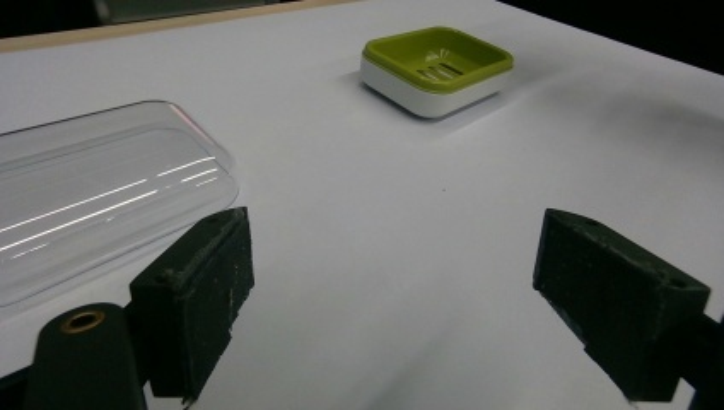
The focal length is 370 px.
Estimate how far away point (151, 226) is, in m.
0.20
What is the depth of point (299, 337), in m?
0.17
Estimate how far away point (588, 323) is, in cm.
8.2
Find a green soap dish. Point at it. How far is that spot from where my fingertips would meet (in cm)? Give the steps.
Where the fingertips would meet: pixel (393, 229), depth ~ 11.4 cm
Green soap dish: pixel (437, 69), depth ~ 37.3 cm
Ahead = object depth - fingertip depth = 37.3 - 11.4 = 25.9 cm
Right of the fingertips ~ 6.7 cm
Down from the fingertips ~ -14.5 cm
Straight-line distance = sqrt(ahead**2 + right**2 + down**2) = sqrt(25.9**2 + 6.7**2 + (-14.5)**2) = 30.4 cm
